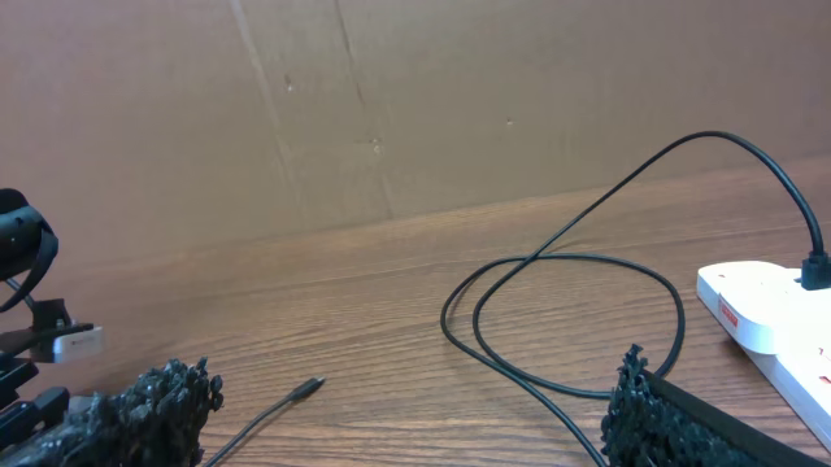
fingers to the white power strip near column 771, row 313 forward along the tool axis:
14.3 centimetres
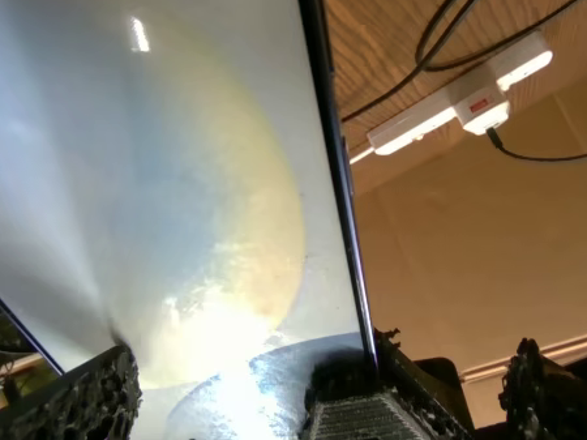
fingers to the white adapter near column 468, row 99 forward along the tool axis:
37.2 centimetres
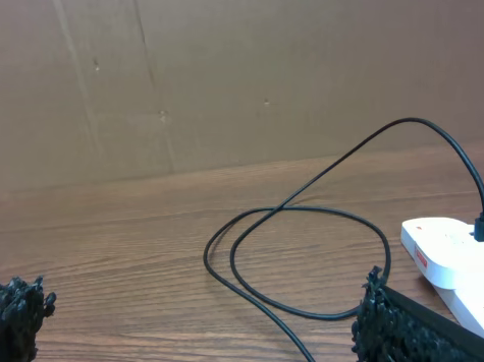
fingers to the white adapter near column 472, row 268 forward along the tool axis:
13.7 centimetres
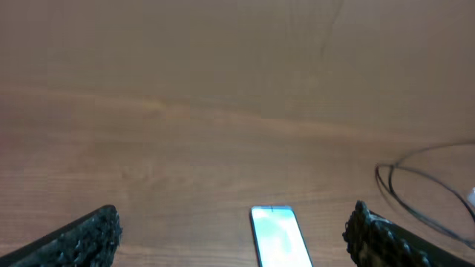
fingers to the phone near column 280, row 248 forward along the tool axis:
17.0 centimetres
